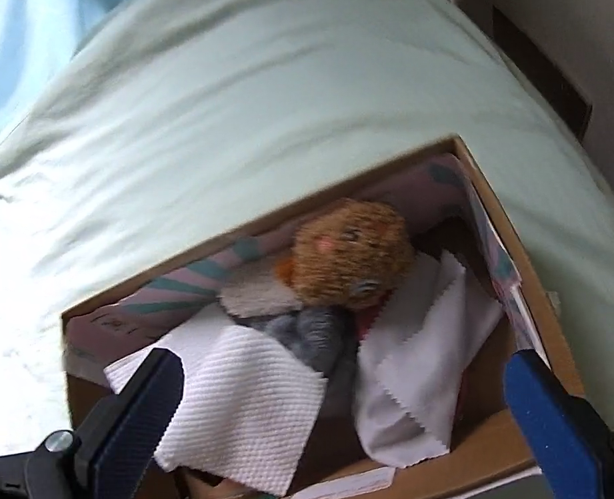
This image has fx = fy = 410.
Q: Estimate, in the real 3D scene, the distance from the spot at pixel (145, 337) to the spot at pixel (271, 375). (Unit: cm)
A: 14.2 cm
Q: In three-dimensional space, how far apart are the spot at pixel (98, 394) and the spot at pixel (84, 210)? (Unit: cm)
A: 25.8 cm
Q: Please report the distance between the lens and the spot at pixel (98, 394). (Unit: cm)
A: 26.6 cm
Q: How far into the scene is the spot at pixel (271, 375), counting from the camera? (Unit: cm)
A: 21.8 cm
Q: The spot at pixel (145, 337) — depth? (Unit: cm)
A: 30.7 cm
Q: What's the spatial distance between the spot at pixel (215, 85) and the spot at pixel (574, 230)? (Unit: cm)
A: 37.0 cm
Q: Judge whether the spot at pixel (574, 230) lies more than 10 cm away from the camera. Return a boolean.
A: True
